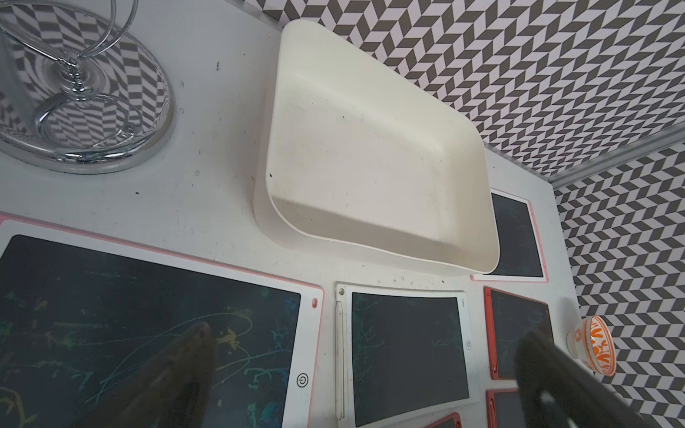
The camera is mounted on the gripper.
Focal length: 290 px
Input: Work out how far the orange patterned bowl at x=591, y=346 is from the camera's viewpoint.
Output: Around 0.621 m.
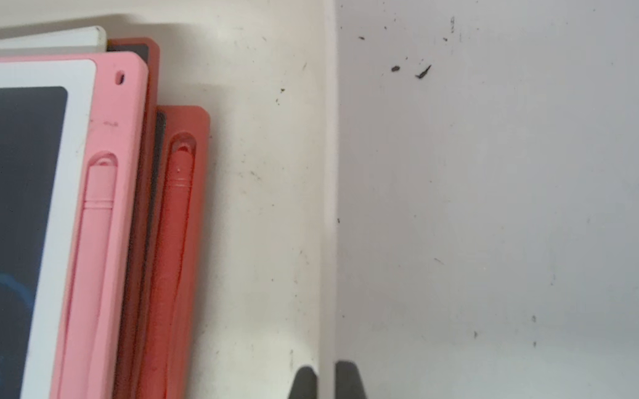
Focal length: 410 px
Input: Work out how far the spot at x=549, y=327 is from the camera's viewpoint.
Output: Around 0.156 m.
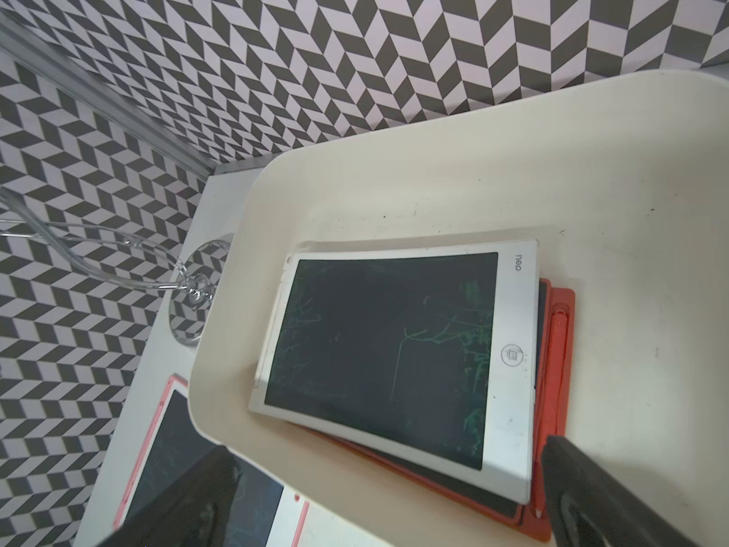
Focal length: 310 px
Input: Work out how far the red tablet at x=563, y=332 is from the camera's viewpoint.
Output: Around 0.216 m.
